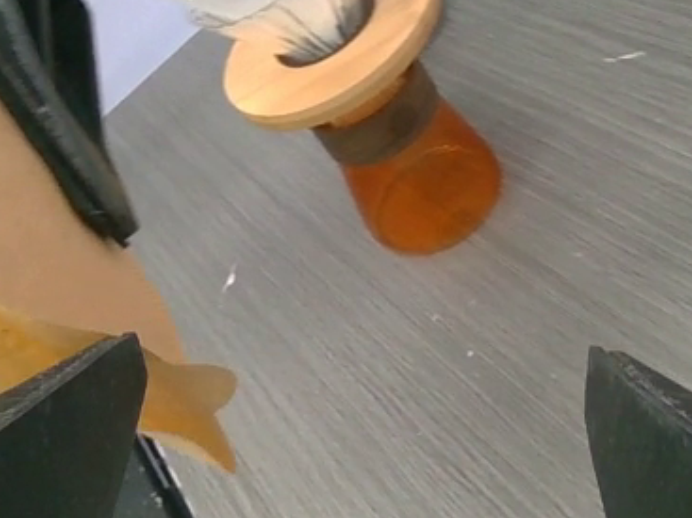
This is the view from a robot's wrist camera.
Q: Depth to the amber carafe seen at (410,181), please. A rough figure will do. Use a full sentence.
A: The amber carafe seen at (410,181) lies at roughly 45 cm from the camera.
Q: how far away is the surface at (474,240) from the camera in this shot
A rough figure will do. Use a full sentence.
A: The surface at (474,240) appears at a camera distance of 48 cm.
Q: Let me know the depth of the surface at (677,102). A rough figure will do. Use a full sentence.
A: The surface at (677,102) appears at a camera distance of 46 cm.
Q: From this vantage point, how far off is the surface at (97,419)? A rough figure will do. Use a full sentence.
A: The camera's distance to the surface at (97,419) comes out to 13 cm.
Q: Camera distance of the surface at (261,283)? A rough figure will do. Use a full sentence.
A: Relative to the camera, the surface at (261,283) sits at a depth of 55 cm.
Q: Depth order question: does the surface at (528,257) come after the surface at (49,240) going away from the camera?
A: Yes
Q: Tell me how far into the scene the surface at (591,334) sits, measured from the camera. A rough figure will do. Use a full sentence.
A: In this image, the depth of the surface at (591,334) is roughly 40 cm.
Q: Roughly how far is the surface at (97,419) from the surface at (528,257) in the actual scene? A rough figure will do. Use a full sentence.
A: The distance separating the surface at (97,419) and the surface at (528,257) is roughly 35 cm.
